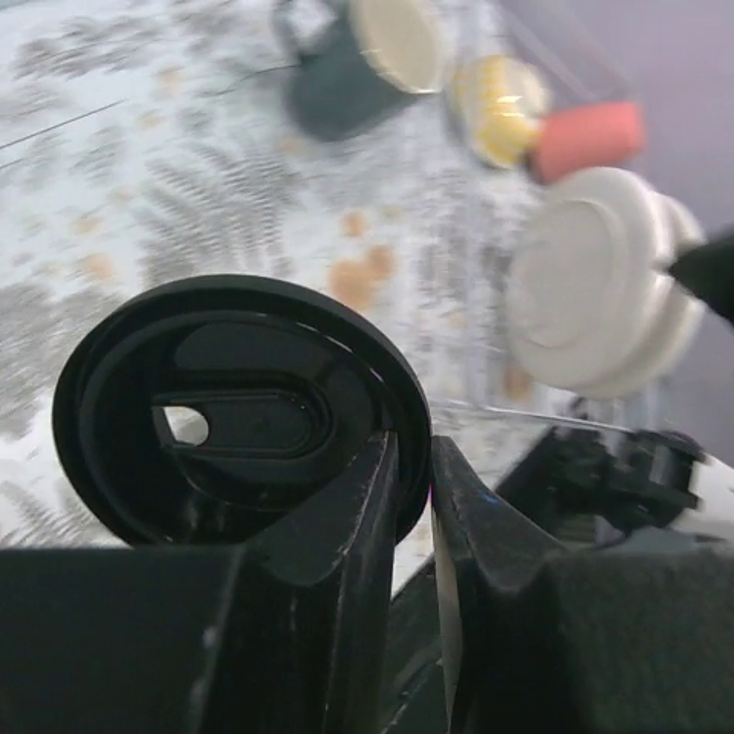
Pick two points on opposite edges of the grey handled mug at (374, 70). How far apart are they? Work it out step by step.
True size: about 11.5 cm
Edge pixels: (294, 70), (444, 70)
Size in pixels = 444 - 294 = 150 px
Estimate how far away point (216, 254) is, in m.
0.423
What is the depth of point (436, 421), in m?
0.548
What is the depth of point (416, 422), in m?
0.140
